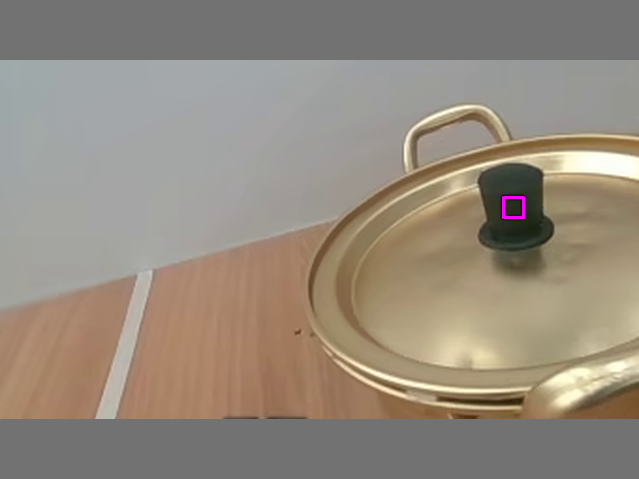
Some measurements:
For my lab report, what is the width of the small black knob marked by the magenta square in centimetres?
2.0 cm
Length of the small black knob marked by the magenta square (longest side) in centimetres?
3.2 cm
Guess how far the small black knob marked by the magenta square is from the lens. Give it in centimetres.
25.9 cm
